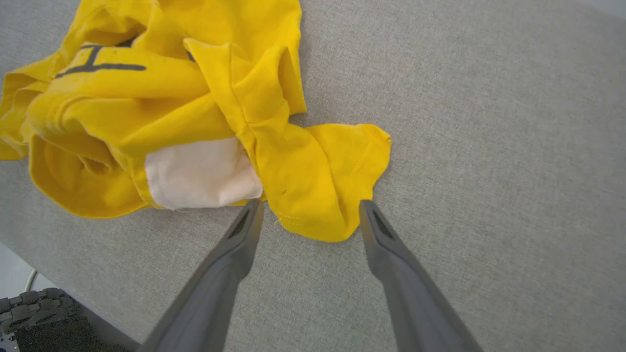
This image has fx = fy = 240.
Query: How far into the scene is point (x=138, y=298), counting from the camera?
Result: 15.7 centimetres
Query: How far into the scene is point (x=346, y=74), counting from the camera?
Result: 18.2 centimetres
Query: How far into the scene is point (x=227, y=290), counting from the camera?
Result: 7.0 centimetres
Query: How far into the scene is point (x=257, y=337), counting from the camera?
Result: 14.8 centimetres
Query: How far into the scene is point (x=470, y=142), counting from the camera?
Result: 16.9 centimetres
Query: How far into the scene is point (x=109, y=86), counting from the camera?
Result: 10.7 centimetres
